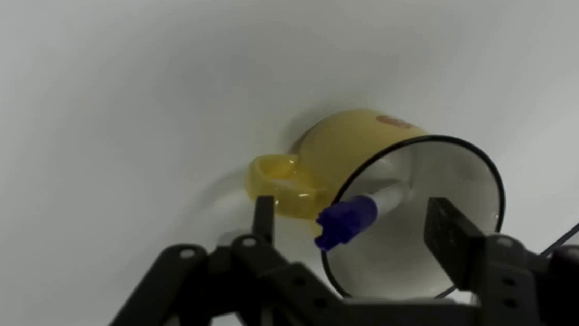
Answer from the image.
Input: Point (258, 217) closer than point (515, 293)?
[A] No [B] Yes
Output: A
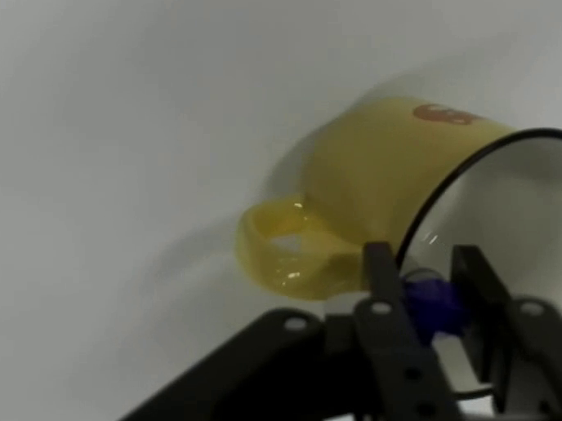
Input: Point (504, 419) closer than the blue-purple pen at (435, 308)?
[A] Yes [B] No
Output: A
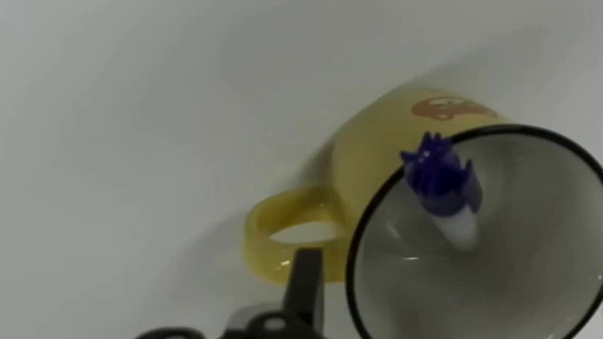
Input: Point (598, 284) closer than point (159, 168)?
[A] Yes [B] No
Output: A
